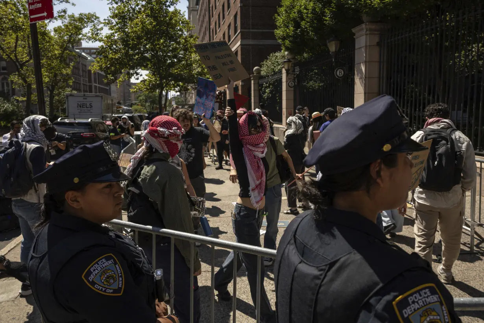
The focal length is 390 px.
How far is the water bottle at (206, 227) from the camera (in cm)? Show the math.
Edge pixels: (202, 216), (210, 236)
Real size ≈ 26.7 cm
Size in pixels = √((210 − 202)² + (236 − 216)²) = 22 px
Distance = focal length × real size ÷ size in pixels = 390 × 26.7 ÷ 22 = 473.3 cm
